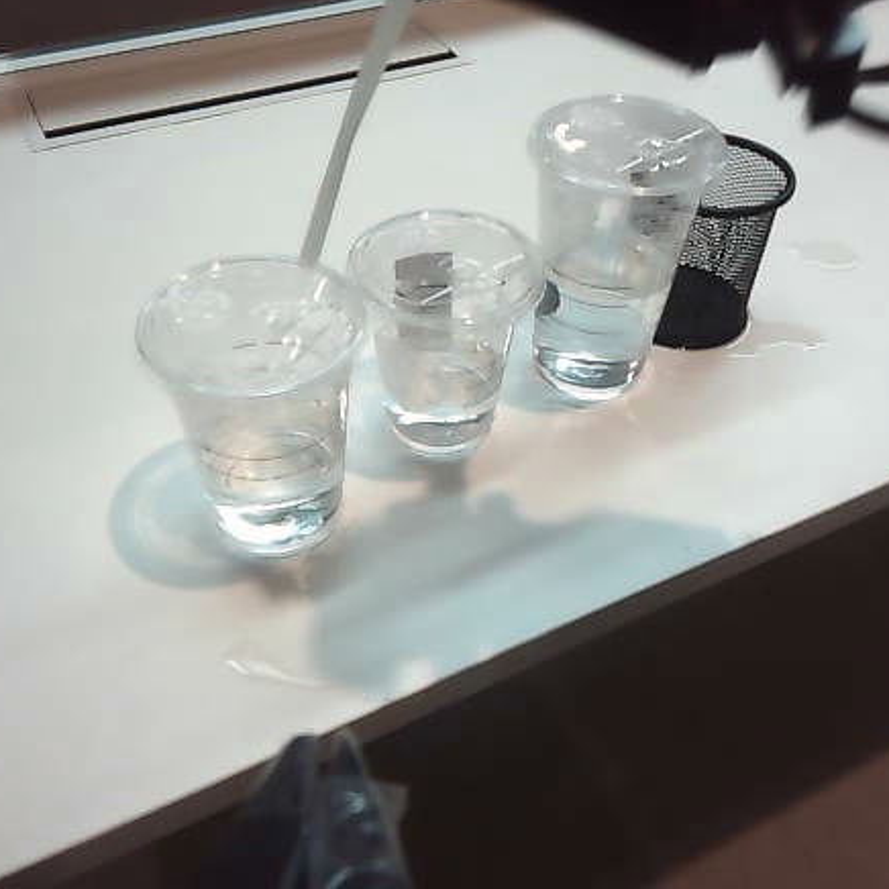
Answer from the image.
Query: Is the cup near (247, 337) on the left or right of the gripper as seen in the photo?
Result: left
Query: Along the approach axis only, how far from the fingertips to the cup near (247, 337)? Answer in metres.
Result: 0.283
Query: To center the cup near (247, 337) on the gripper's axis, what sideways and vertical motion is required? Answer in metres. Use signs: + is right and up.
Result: (-0.062, -0.083)
